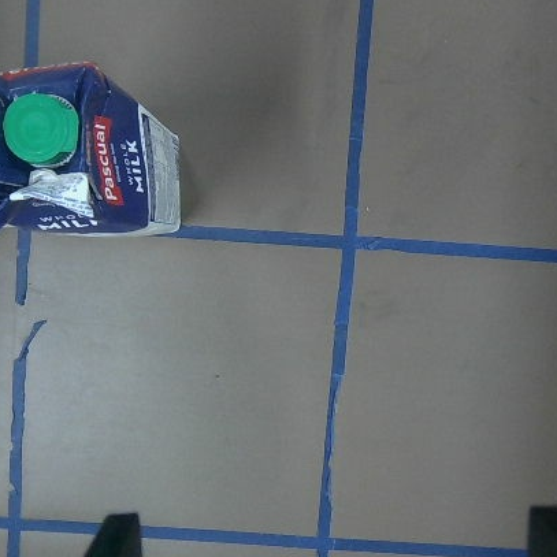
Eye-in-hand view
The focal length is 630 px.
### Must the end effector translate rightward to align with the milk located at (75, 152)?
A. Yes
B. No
B.

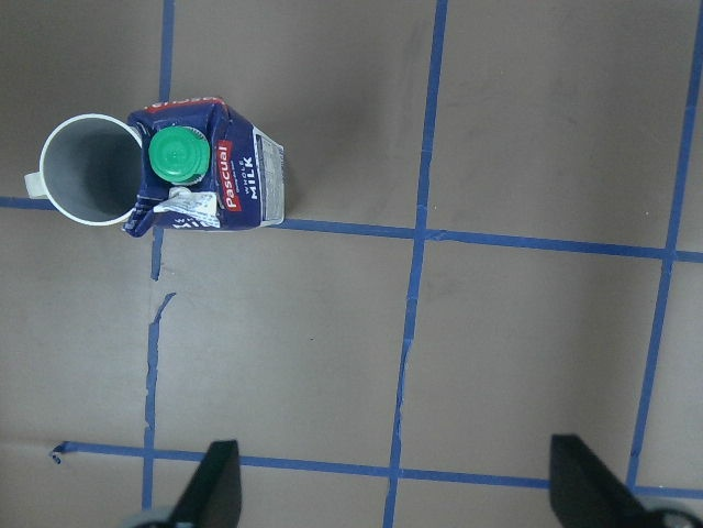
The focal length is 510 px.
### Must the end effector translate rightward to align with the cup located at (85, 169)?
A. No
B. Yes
A.

